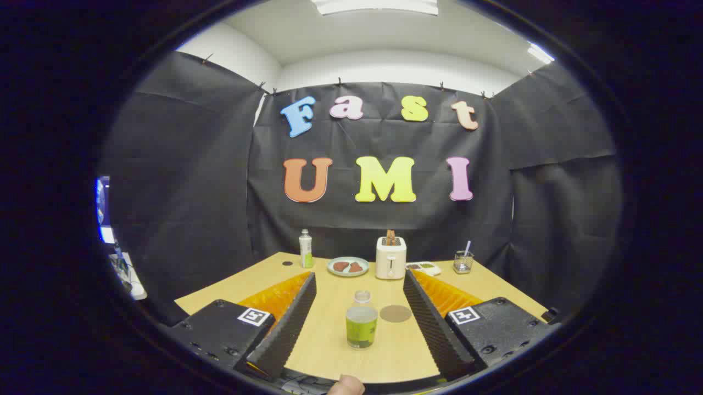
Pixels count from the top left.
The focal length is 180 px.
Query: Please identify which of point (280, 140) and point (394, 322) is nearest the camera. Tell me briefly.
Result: Point (394, 322), by the look of it.
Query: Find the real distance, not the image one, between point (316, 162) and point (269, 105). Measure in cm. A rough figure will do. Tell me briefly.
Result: roughly 70cm
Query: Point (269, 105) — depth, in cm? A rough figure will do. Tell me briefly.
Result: Somewhere near 103cm.
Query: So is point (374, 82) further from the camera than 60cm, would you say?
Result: yes
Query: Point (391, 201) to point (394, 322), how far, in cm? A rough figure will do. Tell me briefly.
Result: About 72cm, straight-line.
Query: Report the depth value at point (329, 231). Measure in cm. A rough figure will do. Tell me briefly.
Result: Estimated at 97cm.
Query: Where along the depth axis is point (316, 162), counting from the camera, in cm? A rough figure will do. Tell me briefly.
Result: Estimated at 103cm.
